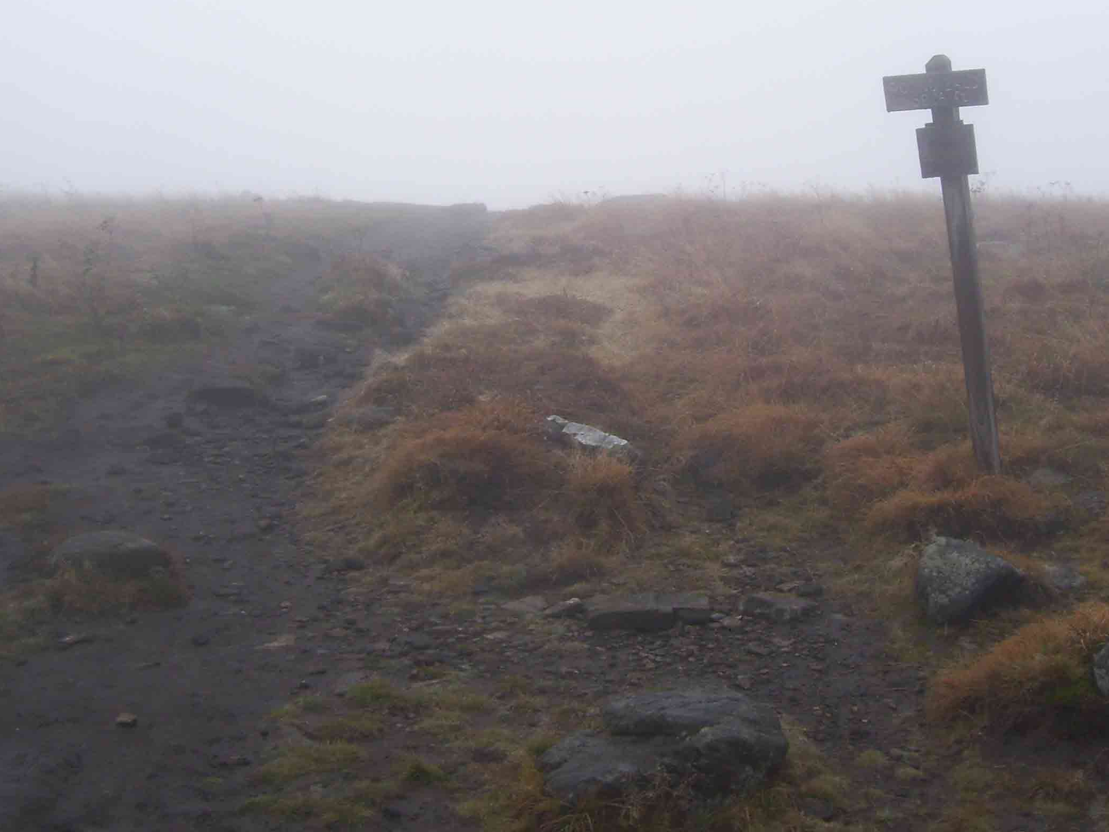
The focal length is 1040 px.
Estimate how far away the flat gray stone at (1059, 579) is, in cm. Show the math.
Edges: (1039, 572), (1085, 587)
True span ≈ 33.2 cm
Span in the image = sqrt((1085 - 1039)^2 + (587 - 572)^2) = 48 px
Depth = focal length * true span / span in the image = 1040 * 33.2 / 48 = 719.3 cm
